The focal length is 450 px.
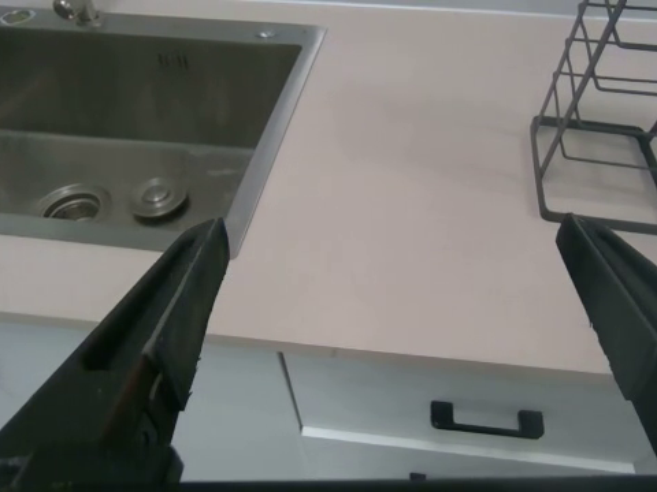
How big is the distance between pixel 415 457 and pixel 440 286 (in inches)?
11.34

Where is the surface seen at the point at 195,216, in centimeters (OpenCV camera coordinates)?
(-18.9, -4.2, 65.2)

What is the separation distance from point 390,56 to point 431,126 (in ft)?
0.546

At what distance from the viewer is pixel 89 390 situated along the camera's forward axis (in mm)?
75

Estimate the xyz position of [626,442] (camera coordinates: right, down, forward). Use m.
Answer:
(0.299, 0.198, 0.421)

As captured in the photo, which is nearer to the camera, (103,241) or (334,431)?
(103,241)

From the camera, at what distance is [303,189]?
412 mm

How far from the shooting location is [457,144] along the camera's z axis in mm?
457

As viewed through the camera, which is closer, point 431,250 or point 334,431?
point 431,250

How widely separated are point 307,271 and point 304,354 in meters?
0.067

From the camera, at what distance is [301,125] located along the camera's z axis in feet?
1.580

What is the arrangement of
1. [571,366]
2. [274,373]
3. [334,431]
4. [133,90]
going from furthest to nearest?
[133,90] > [334,431] > [274,373] > [571,366]

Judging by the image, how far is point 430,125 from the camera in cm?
48.1

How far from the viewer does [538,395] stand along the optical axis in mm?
360

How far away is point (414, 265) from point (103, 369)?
0.290m

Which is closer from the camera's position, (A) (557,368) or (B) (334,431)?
(A) (557,368)

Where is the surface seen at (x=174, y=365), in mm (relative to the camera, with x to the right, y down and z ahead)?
(-31, 24, 91)

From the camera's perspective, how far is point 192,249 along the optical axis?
10.9 centimetres

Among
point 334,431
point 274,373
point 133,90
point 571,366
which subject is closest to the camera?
point 571,366

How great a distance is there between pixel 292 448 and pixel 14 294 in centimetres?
35.5

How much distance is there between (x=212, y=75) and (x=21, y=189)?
33.9 cm

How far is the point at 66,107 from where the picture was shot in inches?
28.93

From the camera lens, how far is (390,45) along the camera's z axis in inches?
24.12
